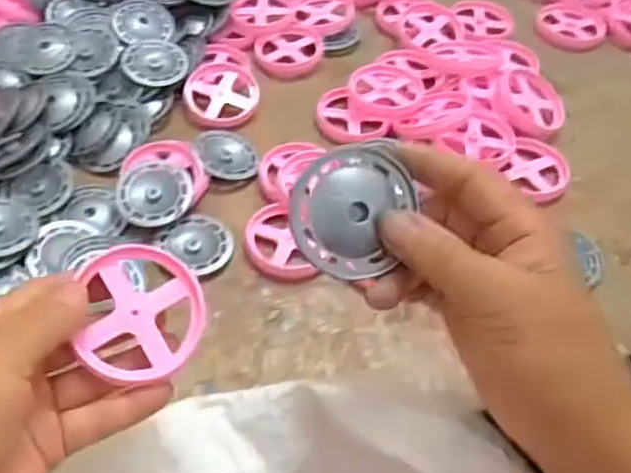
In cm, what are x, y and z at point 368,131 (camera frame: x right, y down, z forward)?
(4.4, -9.1, 60.3)

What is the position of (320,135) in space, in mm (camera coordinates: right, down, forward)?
(3, -89, 607)

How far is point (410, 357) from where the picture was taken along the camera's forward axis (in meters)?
0.458

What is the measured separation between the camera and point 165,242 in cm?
49.6

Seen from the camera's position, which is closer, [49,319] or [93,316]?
[49,319]

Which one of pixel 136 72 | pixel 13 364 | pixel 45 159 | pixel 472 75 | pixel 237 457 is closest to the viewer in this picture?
pixel 13 364

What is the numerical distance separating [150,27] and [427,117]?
26.7cm

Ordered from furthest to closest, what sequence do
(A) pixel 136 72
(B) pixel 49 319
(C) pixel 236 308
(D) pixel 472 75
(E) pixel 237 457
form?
1. (D) pixel 472 75
2. (A) pixel 136 72
3. (C) pixel 236 308
4. (E) pixel 237 457
5. (B) pixel 49 319

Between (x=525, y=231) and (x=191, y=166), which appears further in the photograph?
(x=191, y=166)

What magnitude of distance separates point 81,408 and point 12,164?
28.7 centimetres

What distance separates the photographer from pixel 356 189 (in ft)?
1.015

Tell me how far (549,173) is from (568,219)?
42mm

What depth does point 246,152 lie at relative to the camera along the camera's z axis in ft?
1.846

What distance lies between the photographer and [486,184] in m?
0.302

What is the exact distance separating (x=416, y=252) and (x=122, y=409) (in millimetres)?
143

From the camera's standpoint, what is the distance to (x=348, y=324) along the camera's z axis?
472 millimetres

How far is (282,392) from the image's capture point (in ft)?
1.191

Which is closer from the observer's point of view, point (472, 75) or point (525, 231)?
point (525, 231)

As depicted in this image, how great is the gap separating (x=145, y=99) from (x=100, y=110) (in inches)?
1.72

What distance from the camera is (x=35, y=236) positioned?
1.527 ft

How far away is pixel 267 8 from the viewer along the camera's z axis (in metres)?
0.675

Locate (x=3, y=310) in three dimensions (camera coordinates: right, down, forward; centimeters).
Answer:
(-12.9, 3.1, 26.9)

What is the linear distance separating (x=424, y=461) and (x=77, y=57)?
0.453m
